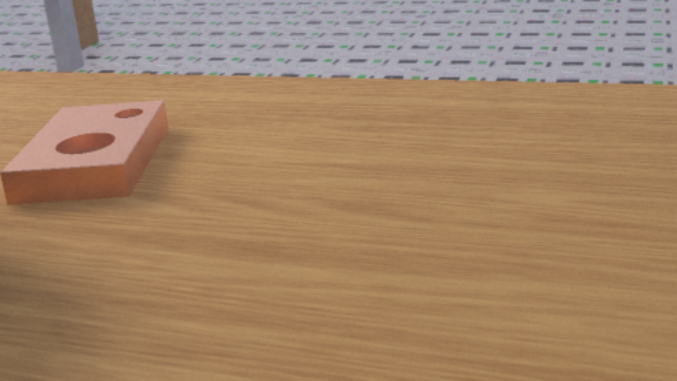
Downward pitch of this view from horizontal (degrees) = 24
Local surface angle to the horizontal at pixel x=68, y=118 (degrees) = 0
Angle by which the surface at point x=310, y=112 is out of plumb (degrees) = 90
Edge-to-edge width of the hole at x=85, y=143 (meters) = 0.03
